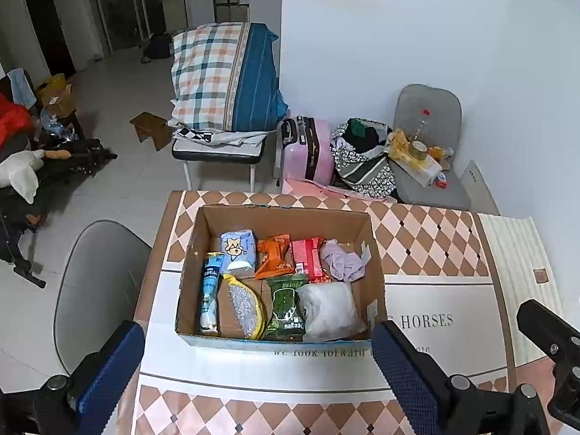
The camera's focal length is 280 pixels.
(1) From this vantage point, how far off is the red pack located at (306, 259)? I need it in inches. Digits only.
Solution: 20.6
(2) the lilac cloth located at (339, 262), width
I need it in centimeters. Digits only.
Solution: 5.3
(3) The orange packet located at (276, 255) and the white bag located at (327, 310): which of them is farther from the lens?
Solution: orange packet
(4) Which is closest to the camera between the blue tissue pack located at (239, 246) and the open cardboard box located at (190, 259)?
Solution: open cardboard box
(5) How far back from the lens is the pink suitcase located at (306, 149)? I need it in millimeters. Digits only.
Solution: 1092
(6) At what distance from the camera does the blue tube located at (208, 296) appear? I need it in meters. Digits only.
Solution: 0.492
